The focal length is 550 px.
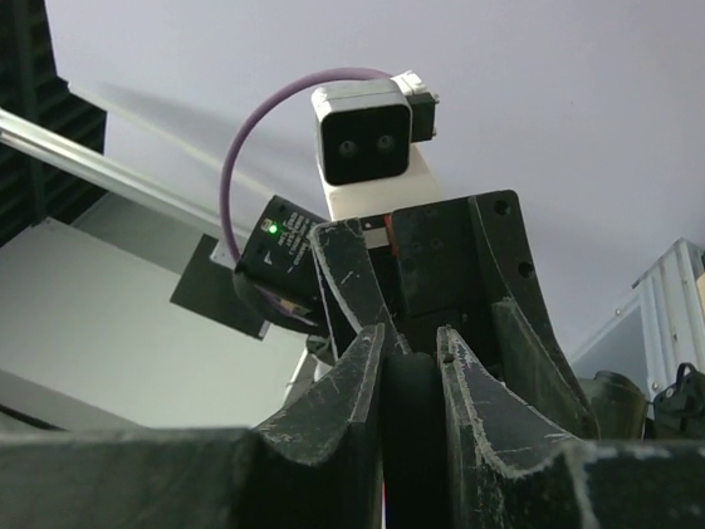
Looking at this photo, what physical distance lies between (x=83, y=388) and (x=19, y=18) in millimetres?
1633

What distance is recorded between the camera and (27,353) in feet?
9.031

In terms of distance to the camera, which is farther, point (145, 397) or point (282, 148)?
point (145, 397)

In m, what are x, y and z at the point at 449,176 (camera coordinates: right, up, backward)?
(0.133, 0.119, -0.731)

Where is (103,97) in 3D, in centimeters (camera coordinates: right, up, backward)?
(-39.4, 26.8, -92.5)

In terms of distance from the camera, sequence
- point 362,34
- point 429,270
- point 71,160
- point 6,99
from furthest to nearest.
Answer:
point 6,99 > point 71,160 > point 362,34 > point 429,270

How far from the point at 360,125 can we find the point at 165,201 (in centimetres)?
65.1

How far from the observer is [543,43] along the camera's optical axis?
1.829ft

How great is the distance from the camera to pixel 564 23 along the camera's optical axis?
0.534 meters

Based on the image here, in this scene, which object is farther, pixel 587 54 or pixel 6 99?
pixel 6 99

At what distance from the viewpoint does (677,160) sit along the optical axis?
57.9 cm

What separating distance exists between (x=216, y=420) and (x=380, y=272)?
267.0 cm

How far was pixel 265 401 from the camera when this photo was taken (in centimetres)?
282.8

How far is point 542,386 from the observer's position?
20.2 centimetres

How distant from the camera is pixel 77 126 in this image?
10.177 feet

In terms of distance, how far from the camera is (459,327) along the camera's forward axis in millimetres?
250

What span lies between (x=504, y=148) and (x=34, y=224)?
3.211 meters
